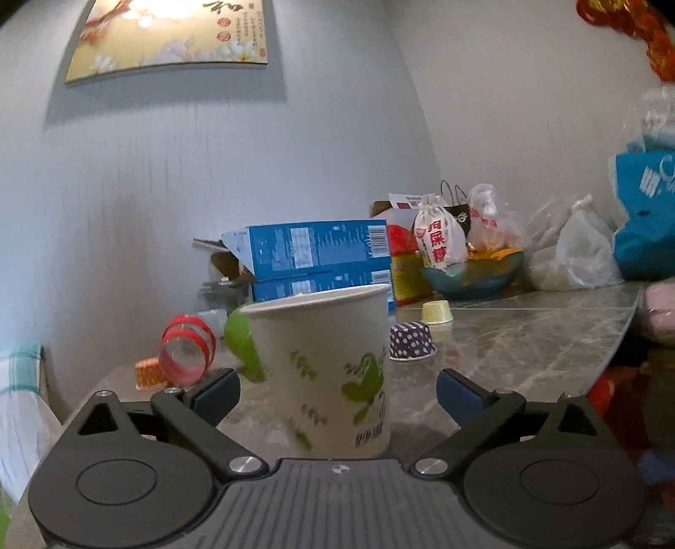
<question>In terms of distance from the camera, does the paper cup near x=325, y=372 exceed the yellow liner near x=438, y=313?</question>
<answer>no</answer>
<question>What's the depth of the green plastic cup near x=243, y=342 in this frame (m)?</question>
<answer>0.288 m</answer>
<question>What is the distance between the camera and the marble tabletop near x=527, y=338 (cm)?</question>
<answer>26.3 cm</answer>
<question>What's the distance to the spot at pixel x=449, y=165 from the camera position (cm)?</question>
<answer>106.0 cm</answer>
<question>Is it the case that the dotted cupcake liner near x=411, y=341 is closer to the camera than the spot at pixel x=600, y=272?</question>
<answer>yes</answer>
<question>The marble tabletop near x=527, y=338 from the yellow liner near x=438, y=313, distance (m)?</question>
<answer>0.164 m</answer>
